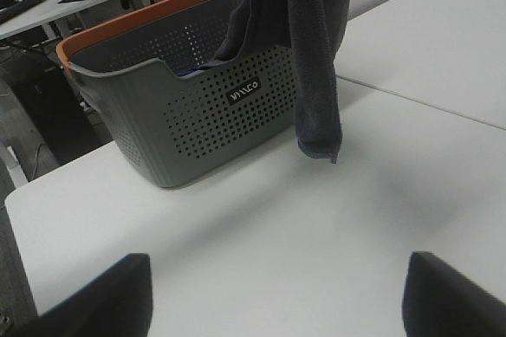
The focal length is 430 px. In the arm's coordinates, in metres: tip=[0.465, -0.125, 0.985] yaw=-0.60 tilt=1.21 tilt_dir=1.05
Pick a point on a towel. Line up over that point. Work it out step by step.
Towel: at (316, 56)
Going straight down, the gripper lands: below the picture
Gap right in the picture ~ 0.023 m
Gap up in the picture ~ 0.241 m
Picture right, in the arm's axes = (cos(yaw), sin(yaw)) = (cos(-0.60), sin(-0.60)) = (0.825, -0.565)
Picture up, in the arm's axes = (-sin(yaw), cos(yaw)) = (0.565, 0.825)
Move = gap right * picture right + gap up * picture up = 0.023 * (0.825, -0.565) + 0.241 * (0.565, 0.825) = (0.155, 0.186) m
New position = tip + move = (0.465, -0.125) + (0.155, 0.186) = (0.620, 0.061) m
Length of the move = sqrt(0.155**2 + 0.186**2) = 0.242 m
Lined up before moving (within 0.02 m)? 0.242 >= 0.02, so no
